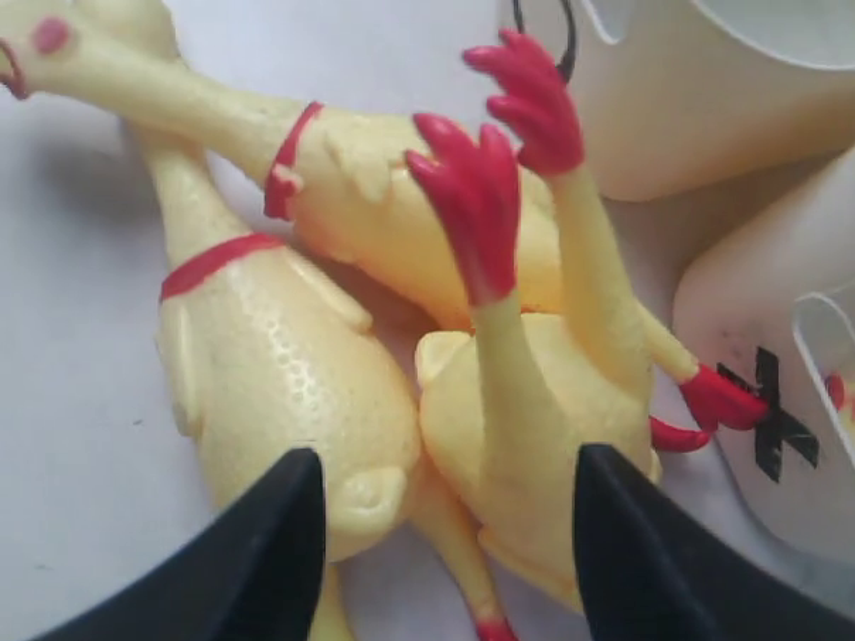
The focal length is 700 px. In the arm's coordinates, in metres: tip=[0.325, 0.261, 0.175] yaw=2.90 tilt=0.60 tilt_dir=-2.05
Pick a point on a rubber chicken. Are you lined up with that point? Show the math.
Rubber chicken: pixel (329, 169)
Where the gripper would land, going straight down: (383, 483)
Gap right in the image ≈ -0.024 m
Gap up in the image ≈ 0.110 m
Image right, in the arm's axes = (cos(yaw), sin(yaw)) = (cos(2.90), sin(2.90)) = (-0.971, 0.239)
Image up, in the arm's axes = (-sin(yaw), cos(yaw)) = (-0.239, -0.971)
Move = gap right × image right + gap up × image up = -0.024 × (-0.971, 0.239) + 0.110 × (-0.239, -0.971) = (-0.003, -0.113) m
Goal = tip + move = (0.325, 0.261) + (-0.003, -0.113) = (0.322, 0.148) m
Length of the move = √((-0.003)² + (-0.113)²) = 0.113 m
Lined up (within 0.02 m)? 0.113 ≥ 0.02, so no
